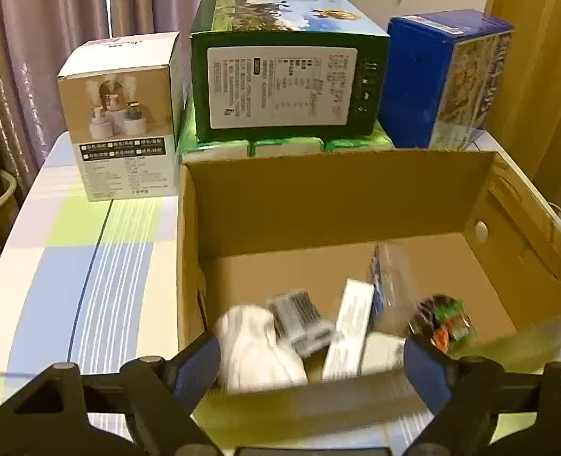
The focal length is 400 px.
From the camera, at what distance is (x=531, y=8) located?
1.807ft

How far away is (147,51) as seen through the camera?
40.9 centimetres

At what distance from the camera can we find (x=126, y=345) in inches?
13.92

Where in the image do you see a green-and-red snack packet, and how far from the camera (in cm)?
[447, 324], 33.7 cm

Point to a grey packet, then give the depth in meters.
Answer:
(300, 318), 0.326 meters

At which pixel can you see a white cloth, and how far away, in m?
(254,347), 0.296 m

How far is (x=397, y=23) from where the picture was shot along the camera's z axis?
0.424m

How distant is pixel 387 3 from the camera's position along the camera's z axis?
0.932 meters

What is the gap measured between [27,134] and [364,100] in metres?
1.488

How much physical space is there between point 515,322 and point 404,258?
0.156 m

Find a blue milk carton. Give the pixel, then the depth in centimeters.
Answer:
(449, 75), 42.1 centimeters

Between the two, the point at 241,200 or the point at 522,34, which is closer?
the point at 241,200

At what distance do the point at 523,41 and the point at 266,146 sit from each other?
0.571 metres

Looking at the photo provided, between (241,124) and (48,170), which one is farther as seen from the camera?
(48,170)

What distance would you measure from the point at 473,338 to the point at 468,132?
37.5 centimetres

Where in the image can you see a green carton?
(289,75)

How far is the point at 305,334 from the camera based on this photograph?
312 millimetres

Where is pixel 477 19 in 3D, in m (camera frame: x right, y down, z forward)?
(0.296, -0.328, 0.500)

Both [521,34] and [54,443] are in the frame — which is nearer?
[54,443]

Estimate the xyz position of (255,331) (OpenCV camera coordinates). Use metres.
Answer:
(-0.020, 0.081, 0.303)

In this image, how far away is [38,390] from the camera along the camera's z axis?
0.076 m

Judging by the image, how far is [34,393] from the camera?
7.5 cm

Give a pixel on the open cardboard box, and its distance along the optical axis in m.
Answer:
[339, 203], 0.406 m
